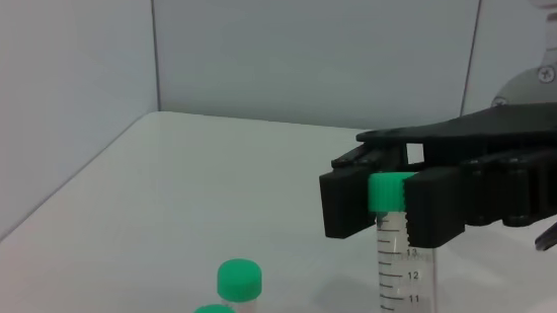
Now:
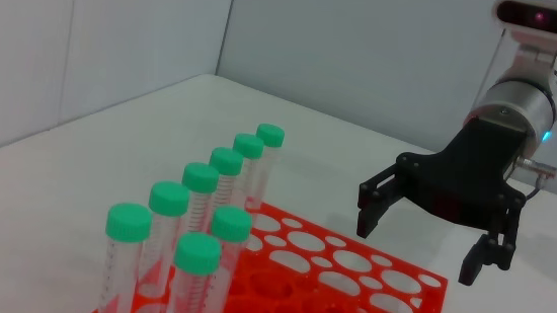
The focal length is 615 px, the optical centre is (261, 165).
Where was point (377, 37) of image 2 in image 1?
[340, 20]
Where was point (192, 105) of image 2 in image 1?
[139, 167]
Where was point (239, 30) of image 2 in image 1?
[172, 50]
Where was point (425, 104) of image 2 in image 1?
[416, 85]
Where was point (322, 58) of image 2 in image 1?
[280, 59]
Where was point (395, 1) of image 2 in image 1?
out of view
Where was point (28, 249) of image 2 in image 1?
out of view
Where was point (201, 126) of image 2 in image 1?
[155, 197]
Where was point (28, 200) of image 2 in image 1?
out of view
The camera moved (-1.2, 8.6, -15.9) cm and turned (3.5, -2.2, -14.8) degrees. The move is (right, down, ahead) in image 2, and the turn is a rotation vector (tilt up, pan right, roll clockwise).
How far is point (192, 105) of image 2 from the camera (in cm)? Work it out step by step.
Same point in image 1: (139, 167)
Lens distortion: small
With the camera's turn undone = (139, 167) rotated by (-3.5, 2.2, 14.8) degrees = (162, 176)
Disparity in y = 176 - 105 = 71 px
Pixels from centre = 176 - 165 = 11 px
Depth = (focal length × move down - pixels from centre × move ahead) / disparity = (615 × 8.6 - 11 × (-15.9)) / 71 = (5289 - (-174.9)) / 71 = 5463.9 / 71 = 77.0 cm
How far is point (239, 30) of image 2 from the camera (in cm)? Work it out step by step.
Same point in image 1: (172, 50)
Lens distortion: small
With the camera's turn undone = (172, 50) rotated by (-3.5, 2.2, 14.8) degrees = (224, 73)
Disparity in y = 73 - 30 = 43 px
Pixels from centre = 73 - 165 = -92 px
Depth = (focal length × move down - pixels from centre × move ahead) / disparity = (615 × 8.6 - (-92) × (-15.9)) / 43 = (5289 - 1462.8) / 43 = 3826.2 / 43 = 89.0 cm
